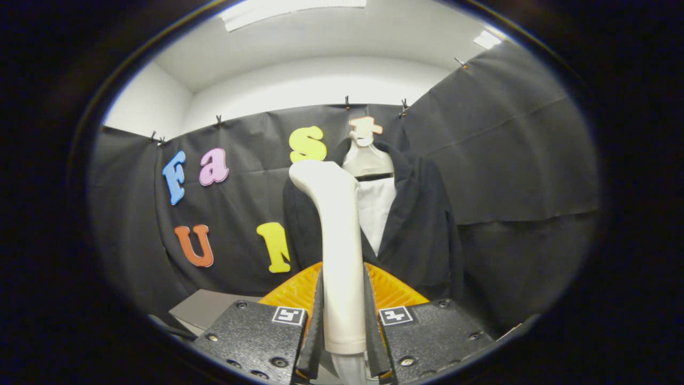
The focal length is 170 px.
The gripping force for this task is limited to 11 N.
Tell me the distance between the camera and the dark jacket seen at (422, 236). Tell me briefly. Approximately 0.359 m.
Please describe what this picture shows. A gripper holds a pale, curved-headed object in front of a dark jacket, with colourful letters on a black fabric backdrop.
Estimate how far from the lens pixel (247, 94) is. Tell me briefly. Pixel (247, 94) sits about 0.794 m away.
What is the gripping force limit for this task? The gripping force limit is 11 N.
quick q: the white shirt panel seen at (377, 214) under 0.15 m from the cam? no
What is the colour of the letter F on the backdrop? The letter F is blue.
